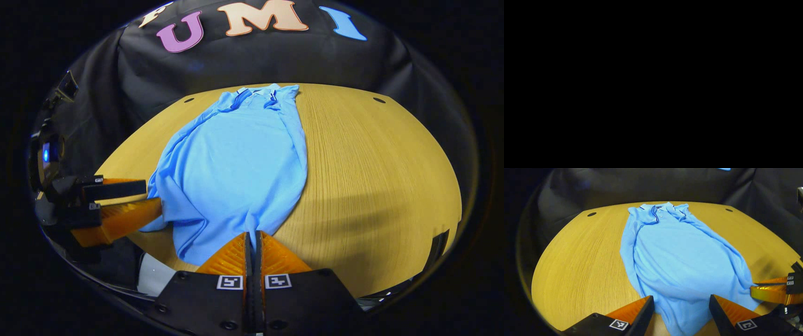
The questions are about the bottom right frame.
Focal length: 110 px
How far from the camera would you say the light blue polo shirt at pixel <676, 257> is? About 23 centimetres from the camera.
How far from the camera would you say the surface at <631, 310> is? About 11 centimetres from the camera.
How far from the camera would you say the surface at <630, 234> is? About 30 centimetres from the camera.
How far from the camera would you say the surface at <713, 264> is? About 21 centimetres from the camera.
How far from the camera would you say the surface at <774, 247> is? About 23 centimetres from the camera.
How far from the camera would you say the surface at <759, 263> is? About 19 centimetres from the camera.
